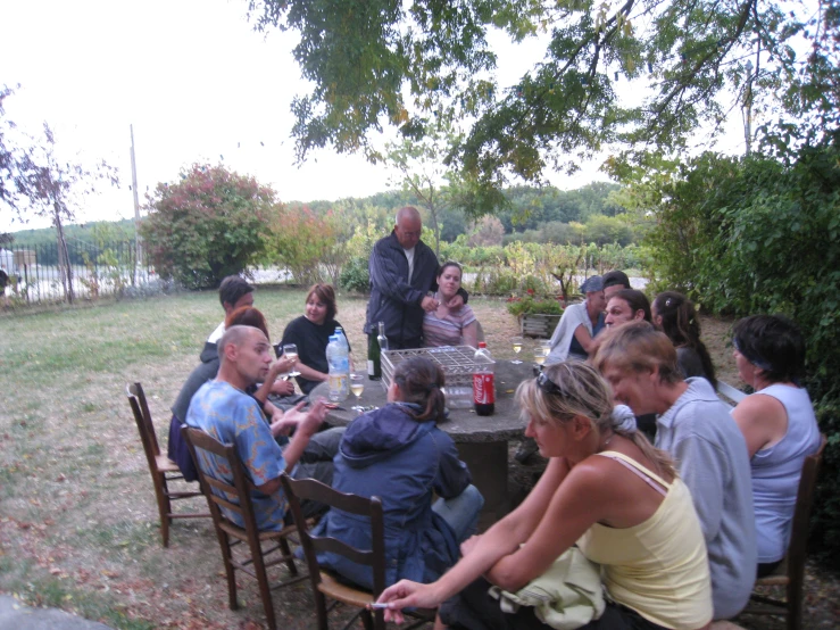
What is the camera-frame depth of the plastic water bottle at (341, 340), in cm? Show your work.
Edge pixels: (335, 326), (350, 352)
Actual size across the line of sight ~ 19.8 cm
Size in pixels = sqrt((350 - 335)**2 + (352 - 326)**2) = 30 px
Focal length ~ 660 px
Depth = focal length * actual size / size in pixels = 660 * 19.8 / 30 = 435.6 cm
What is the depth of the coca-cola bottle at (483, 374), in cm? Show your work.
Edge pixels: (482, 341), (484, 415)
Actual size across the line of sight ~ 36.7 cm
Size in pixels = sqrt((484 - 482)**2 + (415 - 341)**2) = 74 px
Depth = focal length * actual size / size in pixels = 660 * 36.7 / 74 = 327.3 cm
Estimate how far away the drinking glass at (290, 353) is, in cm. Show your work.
Edge pixels: (289, 343), (293, 377)
Actual size across the line of sight ~ 21.2 cm
Size in pixels = sqrt((293 - 289)**2 + (377 - 343)**2) = 34 px
Depth = focal length * actual size / size in pixels = 660 * 21.2 / 34 = 411.5 cm
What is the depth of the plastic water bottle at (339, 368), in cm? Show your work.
Edge pixels: (336, 334), (340, 402)
Actual size across the line of sight ~ 39.7 cm
Size in pixels = sqrt((340 - 336)**2 + (402 - 334)**2) = 68 px
Depth = focal length * actual size / size in pixels = 660 * 39.7 / 68 = 385.3 cm
